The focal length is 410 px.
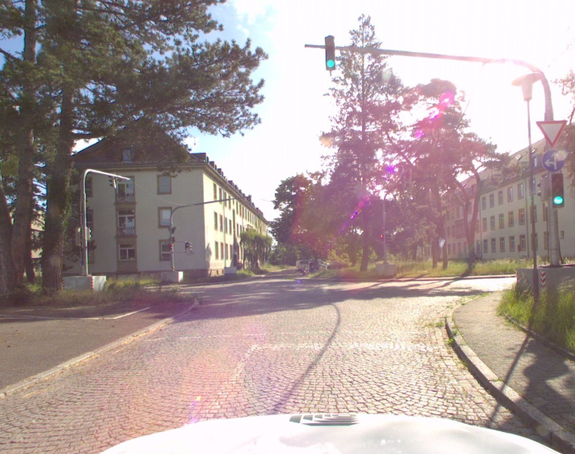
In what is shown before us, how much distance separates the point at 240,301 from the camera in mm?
16862

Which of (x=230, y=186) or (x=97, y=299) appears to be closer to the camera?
(x=97, y=299)

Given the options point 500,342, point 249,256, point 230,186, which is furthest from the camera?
point 249,256

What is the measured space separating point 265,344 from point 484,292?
1360 centimetres

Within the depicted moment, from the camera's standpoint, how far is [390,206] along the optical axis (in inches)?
1373

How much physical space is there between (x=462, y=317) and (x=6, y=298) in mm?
16342

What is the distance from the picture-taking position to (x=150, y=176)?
45346 millimetres

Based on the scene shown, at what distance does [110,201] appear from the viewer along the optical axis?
149 feet

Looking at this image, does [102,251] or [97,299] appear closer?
[97,299]

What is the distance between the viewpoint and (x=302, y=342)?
754cm

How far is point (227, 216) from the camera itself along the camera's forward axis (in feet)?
187

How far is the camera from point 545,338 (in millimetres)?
6270

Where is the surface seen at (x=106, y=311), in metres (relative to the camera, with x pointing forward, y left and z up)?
(14.04, 5.98, -2.82)

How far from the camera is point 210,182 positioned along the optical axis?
48.2 meters

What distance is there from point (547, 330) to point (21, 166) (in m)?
18.1

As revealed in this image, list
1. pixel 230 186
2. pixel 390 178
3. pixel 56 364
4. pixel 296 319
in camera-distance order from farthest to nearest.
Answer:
pixel 230 186 → pixel 390 178 → pixel 296 319 → pixel 56 364

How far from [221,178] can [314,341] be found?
4510cm

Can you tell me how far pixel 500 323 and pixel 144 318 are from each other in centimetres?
971

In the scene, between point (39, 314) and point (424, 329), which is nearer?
point (424, 329)

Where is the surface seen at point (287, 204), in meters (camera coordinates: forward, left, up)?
(55.74, -0.23, 2.94)

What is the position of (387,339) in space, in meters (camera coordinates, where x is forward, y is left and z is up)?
(7.65, -1.95, -2.13)

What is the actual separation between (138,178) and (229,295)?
29.5 m

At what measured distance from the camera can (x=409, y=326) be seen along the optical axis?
29.9 ft
